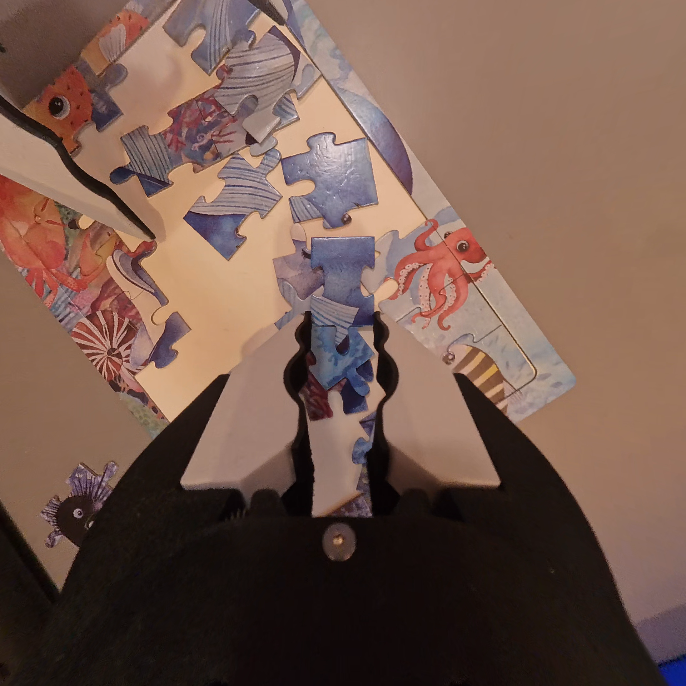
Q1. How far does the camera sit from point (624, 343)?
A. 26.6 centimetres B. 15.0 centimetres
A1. B.

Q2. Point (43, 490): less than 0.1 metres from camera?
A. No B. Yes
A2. A.

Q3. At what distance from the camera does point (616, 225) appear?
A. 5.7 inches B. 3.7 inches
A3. A.

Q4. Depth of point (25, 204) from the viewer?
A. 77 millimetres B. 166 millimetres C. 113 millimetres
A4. B.

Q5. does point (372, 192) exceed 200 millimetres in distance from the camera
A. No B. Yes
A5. A.

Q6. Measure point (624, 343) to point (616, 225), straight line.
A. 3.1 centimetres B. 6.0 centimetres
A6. B.

